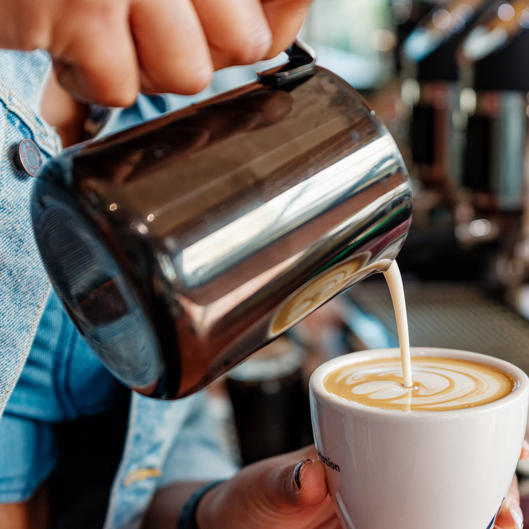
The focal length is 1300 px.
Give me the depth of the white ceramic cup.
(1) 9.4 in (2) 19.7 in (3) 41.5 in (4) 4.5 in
2

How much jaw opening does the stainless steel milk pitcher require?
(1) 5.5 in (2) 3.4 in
2

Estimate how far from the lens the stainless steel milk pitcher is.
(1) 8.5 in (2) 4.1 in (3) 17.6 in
3

